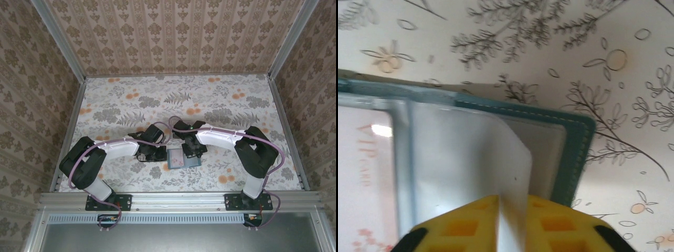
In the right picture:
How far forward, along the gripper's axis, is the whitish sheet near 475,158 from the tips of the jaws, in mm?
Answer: 11 millimetres
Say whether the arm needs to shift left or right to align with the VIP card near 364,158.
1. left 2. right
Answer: 1. left
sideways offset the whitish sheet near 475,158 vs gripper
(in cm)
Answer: 1.6 centimetres to the left
